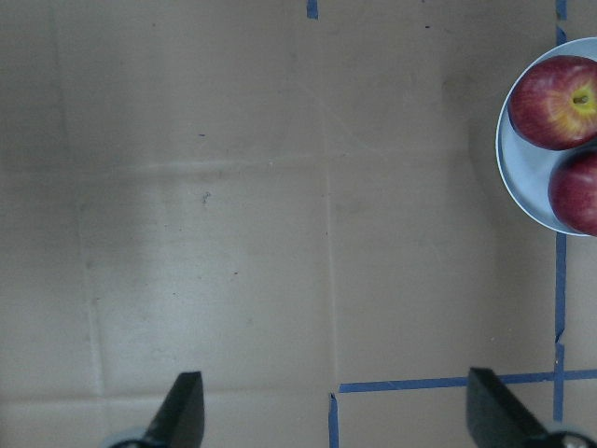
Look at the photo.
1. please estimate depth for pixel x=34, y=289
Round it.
17 in
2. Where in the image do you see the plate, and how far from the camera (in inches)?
x=523, y=176, 16 in
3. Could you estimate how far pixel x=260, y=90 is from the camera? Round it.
17 in
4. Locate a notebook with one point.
I'd need a view that shows the notebook, and this one doesn't.
